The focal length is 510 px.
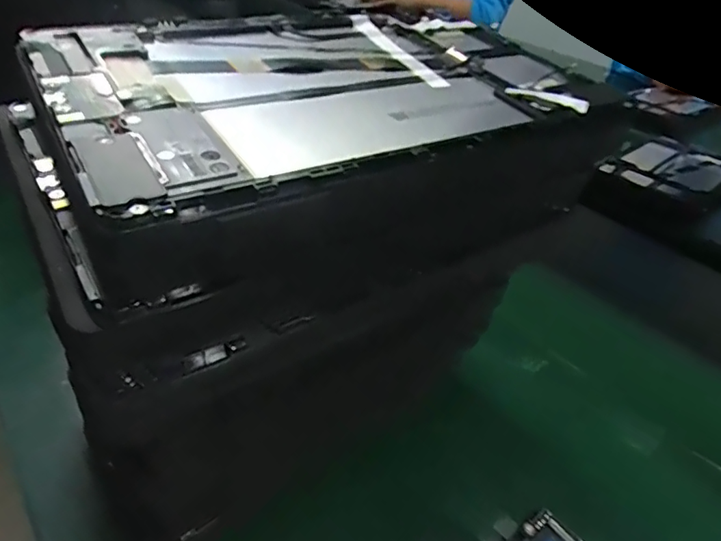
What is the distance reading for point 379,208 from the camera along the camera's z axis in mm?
179

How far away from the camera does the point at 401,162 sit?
0.177 m

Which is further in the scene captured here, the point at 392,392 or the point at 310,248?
the point at 392,392

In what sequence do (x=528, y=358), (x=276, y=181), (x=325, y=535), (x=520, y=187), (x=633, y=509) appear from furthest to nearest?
(x=528, y=358) > (x=633, y=509) > (x=325, y=535) > (x=520, y=187) > (x=276, y=181)

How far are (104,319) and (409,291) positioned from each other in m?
0.110

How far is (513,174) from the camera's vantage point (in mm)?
207

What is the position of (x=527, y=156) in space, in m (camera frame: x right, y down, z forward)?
(0.068, -0.047, 0.208)

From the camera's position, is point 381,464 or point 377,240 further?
point 381,464

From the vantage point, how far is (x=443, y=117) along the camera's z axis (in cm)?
21.3

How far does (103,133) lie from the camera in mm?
160

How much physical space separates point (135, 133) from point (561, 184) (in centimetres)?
18.6

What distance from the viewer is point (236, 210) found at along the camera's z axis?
14.7cm

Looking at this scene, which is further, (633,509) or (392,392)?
(633,509)

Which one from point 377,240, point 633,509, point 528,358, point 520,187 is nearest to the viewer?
point 377,240

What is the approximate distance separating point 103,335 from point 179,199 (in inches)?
1.71

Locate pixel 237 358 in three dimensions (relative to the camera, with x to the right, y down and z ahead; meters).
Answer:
(-0.042, 0.030, 0.177)

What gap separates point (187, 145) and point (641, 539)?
358mm

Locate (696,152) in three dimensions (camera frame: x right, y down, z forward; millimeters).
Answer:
(549, -192, 835)

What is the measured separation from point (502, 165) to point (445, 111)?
0.036 m

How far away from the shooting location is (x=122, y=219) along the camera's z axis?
132mm

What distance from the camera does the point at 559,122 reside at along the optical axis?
0.708 feet

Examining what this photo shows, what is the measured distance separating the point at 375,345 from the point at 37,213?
0.134m

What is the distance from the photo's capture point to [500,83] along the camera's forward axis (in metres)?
0.241
